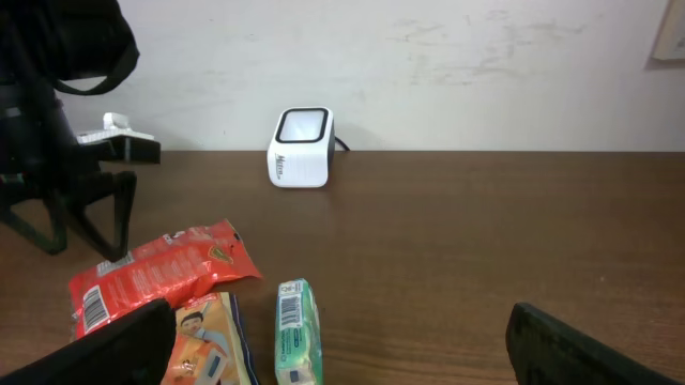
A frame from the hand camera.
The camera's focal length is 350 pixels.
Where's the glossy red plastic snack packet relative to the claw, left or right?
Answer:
left
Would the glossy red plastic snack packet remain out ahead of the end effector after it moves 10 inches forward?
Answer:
no
